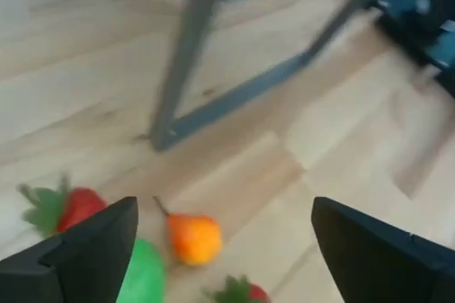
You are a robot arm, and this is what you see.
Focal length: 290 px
1. Which way, right or left, should a helper shove the green fruit seen at column 141, row 295, as seen by the camera, so the gap between it and the gripper shrinks?
(a) left
(b) right
b
2. Pick the item nearer the photo's left edge: the green fruit seen at column 141, row 295 or the strawberry seen at column 243, row 301?
(a) the strawberry
(b) the green fruit
b
